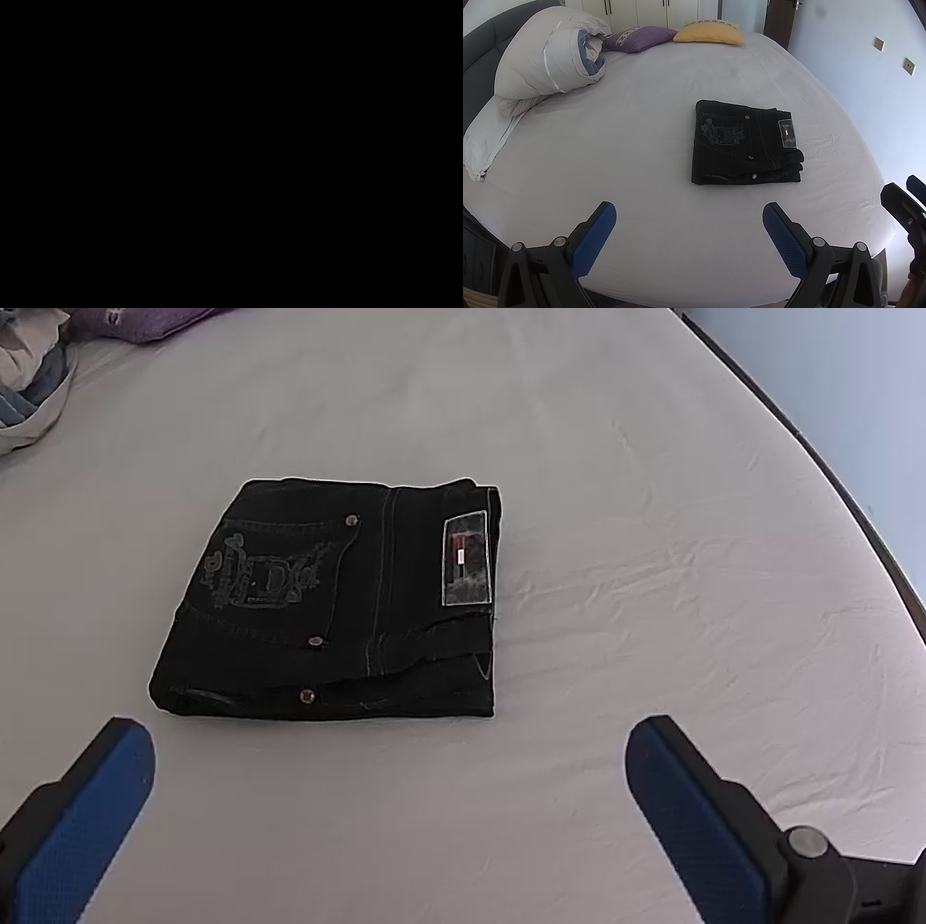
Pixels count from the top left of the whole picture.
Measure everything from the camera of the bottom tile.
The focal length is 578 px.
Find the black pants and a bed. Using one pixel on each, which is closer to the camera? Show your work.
Black pants: at (335, 606), depth ≈ 44.5 cm
Bed: at (621, 482), depth ≈ 53.5 cm
Depths: 44.5 < 53.5
Answer: black pants
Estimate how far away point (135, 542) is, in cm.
56.9
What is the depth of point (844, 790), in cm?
27.5
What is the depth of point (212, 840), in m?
0.325
